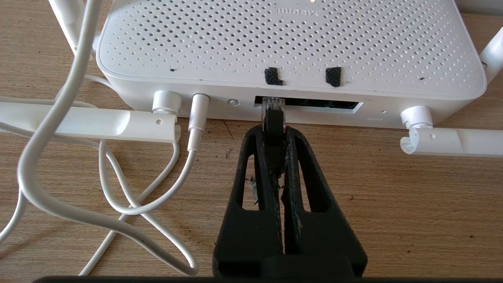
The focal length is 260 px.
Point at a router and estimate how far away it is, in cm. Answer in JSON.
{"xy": [362, 59], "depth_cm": 12.7}
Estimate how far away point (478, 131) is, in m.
0.127
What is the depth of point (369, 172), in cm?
14.1
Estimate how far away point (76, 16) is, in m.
0.125
